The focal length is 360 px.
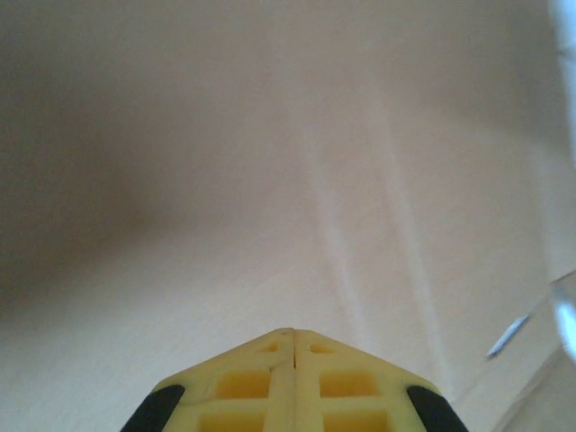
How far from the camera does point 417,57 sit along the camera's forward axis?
201mm

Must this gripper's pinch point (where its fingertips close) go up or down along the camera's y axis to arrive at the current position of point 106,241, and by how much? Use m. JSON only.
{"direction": "up", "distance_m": 0.026}

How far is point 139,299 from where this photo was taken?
0.411 feet

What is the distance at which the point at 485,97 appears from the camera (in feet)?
0.787

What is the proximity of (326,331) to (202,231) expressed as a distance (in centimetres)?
7.9

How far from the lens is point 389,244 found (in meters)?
0.193

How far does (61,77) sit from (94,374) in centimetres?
9.7

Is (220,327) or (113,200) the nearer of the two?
(113,200)

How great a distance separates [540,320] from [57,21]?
369 millimetres

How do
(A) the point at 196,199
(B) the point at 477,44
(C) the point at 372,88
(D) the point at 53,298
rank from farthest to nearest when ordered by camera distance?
(B) the point at 477,44 → (C) the point at 372,88 → (A) the point at 196,199 → (D) the point at 53,298

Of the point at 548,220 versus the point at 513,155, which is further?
the point at 548,220

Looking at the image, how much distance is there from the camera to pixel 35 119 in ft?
0.353

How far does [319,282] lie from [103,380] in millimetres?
95

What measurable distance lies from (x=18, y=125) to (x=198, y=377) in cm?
9.4

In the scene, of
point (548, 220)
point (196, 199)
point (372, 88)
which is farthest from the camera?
point (548, 220)

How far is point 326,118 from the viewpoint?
0.549ft

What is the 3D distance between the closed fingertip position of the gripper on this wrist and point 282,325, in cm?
6.5

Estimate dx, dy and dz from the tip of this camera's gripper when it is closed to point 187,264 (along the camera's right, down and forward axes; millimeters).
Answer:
(-39, -17, 40)

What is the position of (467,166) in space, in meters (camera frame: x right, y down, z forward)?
(0.118, -0.034, 0.231)

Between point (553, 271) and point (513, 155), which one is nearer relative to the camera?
point (513, 155)

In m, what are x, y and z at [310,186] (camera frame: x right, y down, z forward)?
(0.011, -0.014, 0.163)

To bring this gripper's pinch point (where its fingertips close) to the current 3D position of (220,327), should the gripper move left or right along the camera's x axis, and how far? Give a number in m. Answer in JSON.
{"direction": "left", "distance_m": 0.028}

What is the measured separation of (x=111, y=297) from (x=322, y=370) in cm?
8.3

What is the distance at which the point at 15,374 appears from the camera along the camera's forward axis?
0.350 feet

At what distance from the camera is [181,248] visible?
0.133 meters

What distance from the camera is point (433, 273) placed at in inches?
8.45

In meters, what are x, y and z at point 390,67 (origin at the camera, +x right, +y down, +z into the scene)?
(0.056, -0.080, 0.190)
